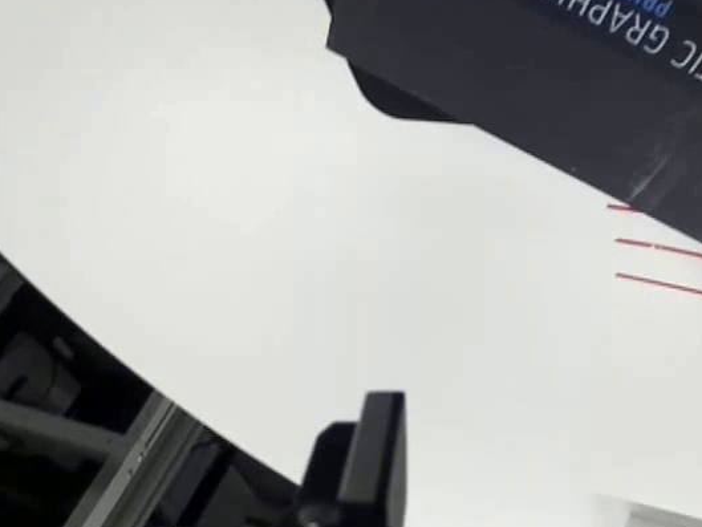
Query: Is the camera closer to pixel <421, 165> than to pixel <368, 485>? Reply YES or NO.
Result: NO
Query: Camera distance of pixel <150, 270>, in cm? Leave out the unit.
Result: 72.2
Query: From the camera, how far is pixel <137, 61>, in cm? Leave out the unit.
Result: 52.3
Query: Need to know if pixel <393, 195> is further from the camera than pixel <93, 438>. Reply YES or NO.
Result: NO
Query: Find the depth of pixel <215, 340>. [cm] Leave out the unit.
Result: 77.5
